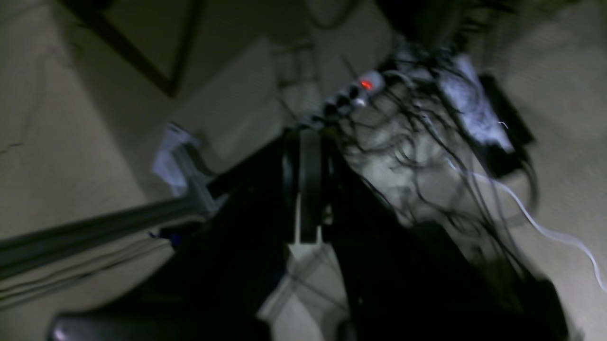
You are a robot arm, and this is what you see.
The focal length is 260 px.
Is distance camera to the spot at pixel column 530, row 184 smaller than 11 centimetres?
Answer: Nope.
